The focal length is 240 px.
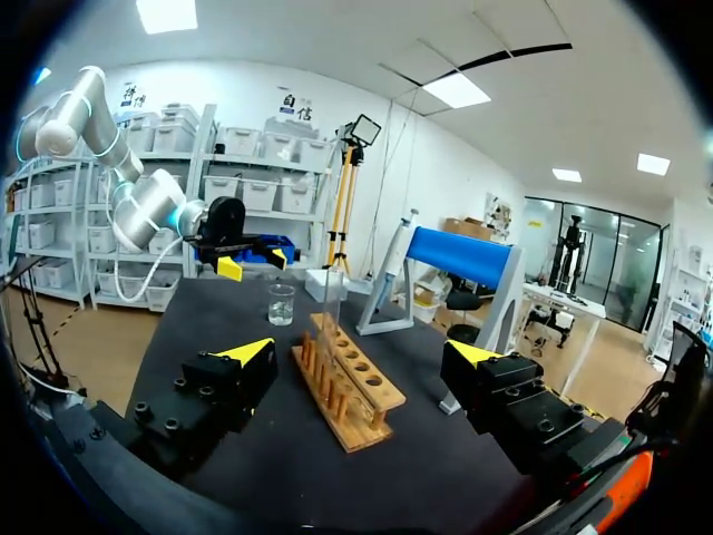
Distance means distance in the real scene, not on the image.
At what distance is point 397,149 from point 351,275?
1735 millimetres

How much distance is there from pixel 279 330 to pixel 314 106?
8.275 feet

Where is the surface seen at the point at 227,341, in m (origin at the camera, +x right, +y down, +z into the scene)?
(-0.271, 0.165, 0.401)

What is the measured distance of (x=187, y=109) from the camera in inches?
47.13

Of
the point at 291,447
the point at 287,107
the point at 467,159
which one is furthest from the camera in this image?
the point at 467,159

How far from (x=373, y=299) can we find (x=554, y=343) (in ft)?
9.583

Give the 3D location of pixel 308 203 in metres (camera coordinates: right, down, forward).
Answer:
(-0.440, -0.470, 1.869)

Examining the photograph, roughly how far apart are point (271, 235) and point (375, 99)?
210.0cm

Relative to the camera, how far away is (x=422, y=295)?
2340 millimetres

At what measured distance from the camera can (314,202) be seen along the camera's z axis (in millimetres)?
2314

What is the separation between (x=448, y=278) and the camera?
3.311 metres

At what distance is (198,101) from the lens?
60.99 inches

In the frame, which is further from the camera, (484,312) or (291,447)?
(484,312)

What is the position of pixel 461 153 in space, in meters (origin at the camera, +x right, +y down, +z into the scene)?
(1.680, -1.792, 3.390)

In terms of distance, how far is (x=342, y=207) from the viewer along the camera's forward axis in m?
2.517

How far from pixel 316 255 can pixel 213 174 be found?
131.2 centimetres

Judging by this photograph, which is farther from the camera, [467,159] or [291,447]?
[467,159]

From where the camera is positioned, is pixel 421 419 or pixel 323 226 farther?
pixel 323 226

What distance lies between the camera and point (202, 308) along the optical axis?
19.62 inches

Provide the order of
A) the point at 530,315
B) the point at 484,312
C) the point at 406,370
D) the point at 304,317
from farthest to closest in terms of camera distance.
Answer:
the point at 484,312 → the point at 530,315 → the point at 304,317 → the point at 406,370

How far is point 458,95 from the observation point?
201.4cm

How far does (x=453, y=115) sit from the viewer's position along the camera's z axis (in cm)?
260.8

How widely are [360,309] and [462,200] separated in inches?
141.31
